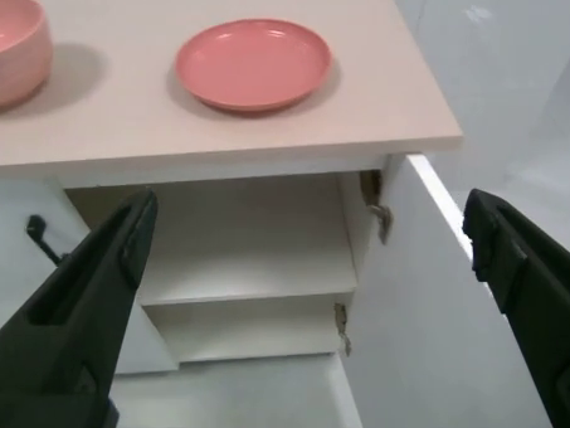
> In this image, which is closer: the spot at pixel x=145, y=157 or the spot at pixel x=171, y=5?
The spot at pixel x=145, y=157.
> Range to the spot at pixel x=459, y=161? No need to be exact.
131 cm.
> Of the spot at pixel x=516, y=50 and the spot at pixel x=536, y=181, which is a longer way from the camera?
The spot at pixel x=536, y=181.
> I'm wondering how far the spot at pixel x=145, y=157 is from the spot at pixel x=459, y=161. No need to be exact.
117 cm.
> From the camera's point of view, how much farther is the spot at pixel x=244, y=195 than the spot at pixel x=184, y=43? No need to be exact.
36 cm.
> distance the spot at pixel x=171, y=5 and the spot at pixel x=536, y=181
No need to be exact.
130 cm.
